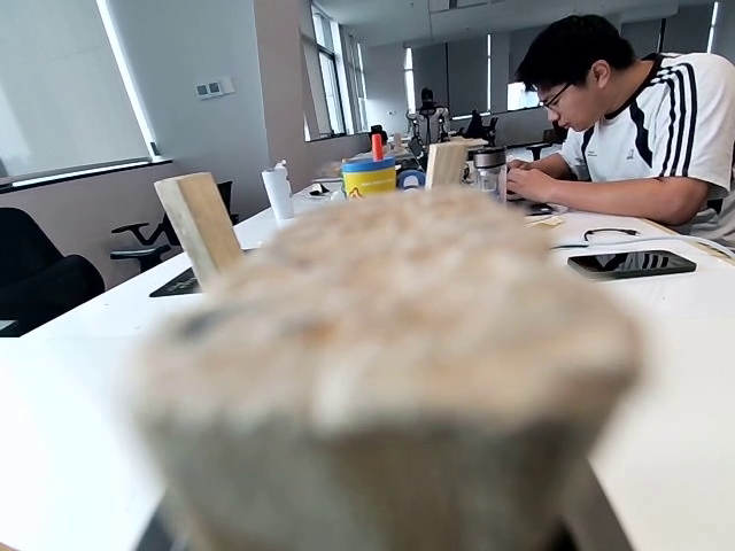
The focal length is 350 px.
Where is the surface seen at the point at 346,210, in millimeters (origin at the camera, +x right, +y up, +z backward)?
(-6, 19, -79)

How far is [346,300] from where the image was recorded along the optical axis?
0.057 meters

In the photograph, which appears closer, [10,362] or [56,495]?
[56,495]

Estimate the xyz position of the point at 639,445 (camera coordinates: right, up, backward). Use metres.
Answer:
(0.203, -0.118, -0.266)

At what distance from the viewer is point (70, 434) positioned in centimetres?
35.3

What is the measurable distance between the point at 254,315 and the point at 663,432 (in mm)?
345

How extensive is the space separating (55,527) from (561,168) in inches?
53.24

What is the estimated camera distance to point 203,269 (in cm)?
11.7

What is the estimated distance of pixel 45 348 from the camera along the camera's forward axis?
0.532m

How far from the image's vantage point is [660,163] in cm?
74.5

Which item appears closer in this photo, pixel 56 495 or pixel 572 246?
pixel 56 495

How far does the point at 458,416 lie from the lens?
0.048 metres

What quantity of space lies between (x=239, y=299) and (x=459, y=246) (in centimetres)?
4.2

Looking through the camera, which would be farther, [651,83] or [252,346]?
[651,83]

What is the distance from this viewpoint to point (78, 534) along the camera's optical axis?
0.254m

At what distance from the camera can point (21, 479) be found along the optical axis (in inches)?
12.06

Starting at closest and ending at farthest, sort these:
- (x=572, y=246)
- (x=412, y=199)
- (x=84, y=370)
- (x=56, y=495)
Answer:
(x=412, y=199)
(x=56, y=495)
(x=84, y=370)
(x=572, y=246)

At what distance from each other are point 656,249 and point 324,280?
71.2 cm

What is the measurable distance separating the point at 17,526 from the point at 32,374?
283 mm

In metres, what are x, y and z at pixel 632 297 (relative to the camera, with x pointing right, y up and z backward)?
(0.341, -0.008, -0.461)

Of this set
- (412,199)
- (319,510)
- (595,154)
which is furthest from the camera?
(595,154)

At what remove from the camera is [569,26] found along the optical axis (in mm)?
777

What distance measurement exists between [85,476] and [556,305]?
407mm
